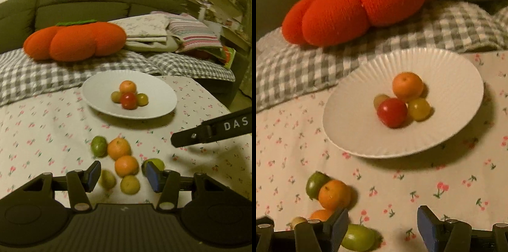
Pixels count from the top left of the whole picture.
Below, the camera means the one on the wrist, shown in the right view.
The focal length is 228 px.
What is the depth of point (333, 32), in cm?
34.2
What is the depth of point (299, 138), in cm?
34.7
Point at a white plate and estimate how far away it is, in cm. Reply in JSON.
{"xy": [459, 68], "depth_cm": 27.8}
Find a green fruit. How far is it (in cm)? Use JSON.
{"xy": [358, 237], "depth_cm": 20.2}
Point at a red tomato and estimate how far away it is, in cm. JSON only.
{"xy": [392, 112], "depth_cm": 27.3}
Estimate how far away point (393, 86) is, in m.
0.301
